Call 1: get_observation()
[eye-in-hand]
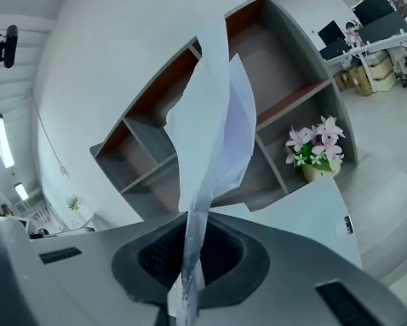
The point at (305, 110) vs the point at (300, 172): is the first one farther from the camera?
no
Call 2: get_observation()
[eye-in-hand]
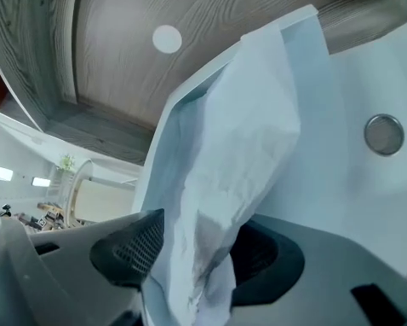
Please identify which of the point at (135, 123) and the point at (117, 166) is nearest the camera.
point at (135, 123)
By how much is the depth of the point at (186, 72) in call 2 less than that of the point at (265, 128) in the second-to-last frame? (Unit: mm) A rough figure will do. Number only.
193
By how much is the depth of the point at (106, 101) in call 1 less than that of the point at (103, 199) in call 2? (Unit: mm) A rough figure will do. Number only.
247
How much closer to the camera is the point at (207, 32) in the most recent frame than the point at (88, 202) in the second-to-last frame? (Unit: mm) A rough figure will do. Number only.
890
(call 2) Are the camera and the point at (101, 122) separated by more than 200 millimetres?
yes
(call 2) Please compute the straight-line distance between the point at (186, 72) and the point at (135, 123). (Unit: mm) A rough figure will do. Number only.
264
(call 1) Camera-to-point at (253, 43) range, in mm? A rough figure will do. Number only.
298
